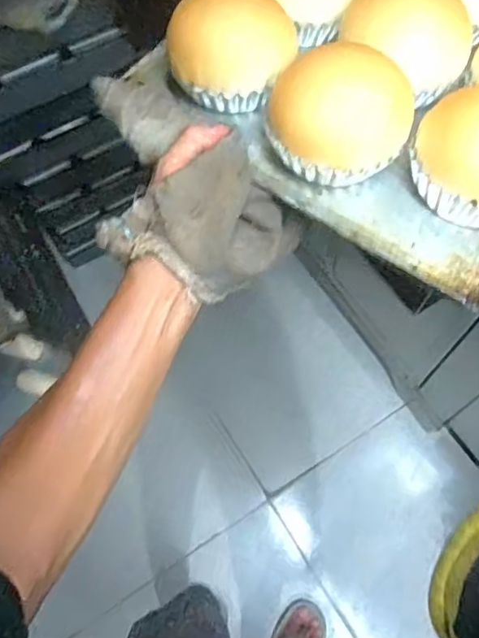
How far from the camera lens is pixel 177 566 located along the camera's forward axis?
4.112ft

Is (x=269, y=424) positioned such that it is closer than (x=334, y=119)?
No

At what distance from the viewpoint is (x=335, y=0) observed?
41.5 centimetres

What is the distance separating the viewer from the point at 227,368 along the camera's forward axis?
133.7 centimetres

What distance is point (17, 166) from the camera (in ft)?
3.738

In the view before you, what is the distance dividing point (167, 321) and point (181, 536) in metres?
1.031

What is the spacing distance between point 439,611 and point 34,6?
1064 mm

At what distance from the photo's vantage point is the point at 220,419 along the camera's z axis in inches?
52.37

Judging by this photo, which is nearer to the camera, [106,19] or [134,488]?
[106,19]

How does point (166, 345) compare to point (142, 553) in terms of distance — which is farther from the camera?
point (142, 553)

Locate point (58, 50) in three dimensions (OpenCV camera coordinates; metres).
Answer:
(-0.345, -0.513, 1.005)

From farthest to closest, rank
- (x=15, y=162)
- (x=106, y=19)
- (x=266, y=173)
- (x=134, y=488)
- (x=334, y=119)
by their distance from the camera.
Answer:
(x=134, y=488), (x=15, y=162), (x=106, y=19), (x=266, y=173), (x=334, y=119)

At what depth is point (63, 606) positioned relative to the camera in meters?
1.156

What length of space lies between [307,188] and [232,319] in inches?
38.14

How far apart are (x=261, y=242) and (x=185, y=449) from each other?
99.6 cm

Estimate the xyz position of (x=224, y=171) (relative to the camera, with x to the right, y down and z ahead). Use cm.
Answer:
(-0.9, -10.0, 35.5)

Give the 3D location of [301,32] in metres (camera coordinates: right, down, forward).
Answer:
(0.051, -0.236, 0.425)

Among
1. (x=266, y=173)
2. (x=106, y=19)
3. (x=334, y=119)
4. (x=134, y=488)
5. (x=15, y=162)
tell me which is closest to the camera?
(x=334, y=119)

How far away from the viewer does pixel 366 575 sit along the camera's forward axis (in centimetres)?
127.8

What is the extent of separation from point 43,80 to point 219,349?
0.707m

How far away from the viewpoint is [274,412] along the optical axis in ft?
4.466

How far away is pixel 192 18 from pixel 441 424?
1126 millimetres

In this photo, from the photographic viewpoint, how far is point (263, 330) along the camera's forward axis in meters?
1.357
